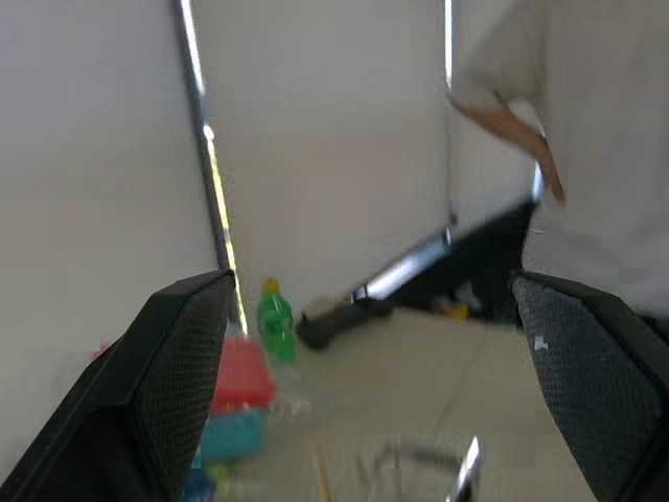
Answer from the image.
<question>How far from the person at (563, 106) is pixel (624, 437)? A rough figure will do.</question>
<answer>0.98 metres.</answer>
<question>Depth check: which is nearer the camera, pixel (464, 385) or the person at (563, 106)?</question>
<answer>Pixel (464, 385).</answer>
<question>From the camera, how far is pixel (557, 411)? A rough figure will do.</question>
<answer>0.09 metres.</answer>
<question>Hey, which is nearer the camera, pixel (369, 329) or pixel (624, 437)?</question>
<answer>Pixel (624, 437).</answer>
